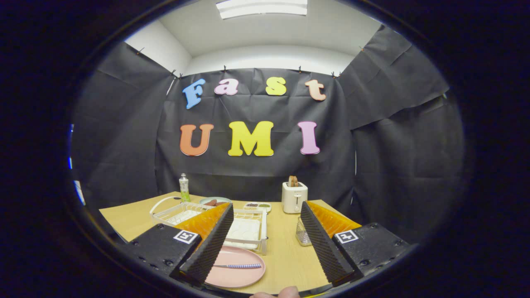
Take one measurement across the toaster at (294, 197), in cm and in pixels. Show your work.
Real size ≈ 13.1 cm
Opposite edges: (281, 197), (307, 197)
Apparent size = 307 - 281 = 26 px
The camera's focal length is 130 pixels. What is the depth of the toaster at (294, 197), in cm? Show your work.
Depth = focal length * real size / apparent size = 130 * 13.1 / 26 = 65.5 cm
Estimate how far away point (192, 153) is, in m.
0.945
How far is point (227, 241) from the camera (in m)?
0.258
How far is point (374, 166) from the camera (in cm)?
73.4
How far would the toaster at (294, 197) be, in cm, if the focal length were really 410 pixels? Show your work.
Depth = focal length * real size / apparent size = 410 * 13.1 / 26 = 206.6 cm
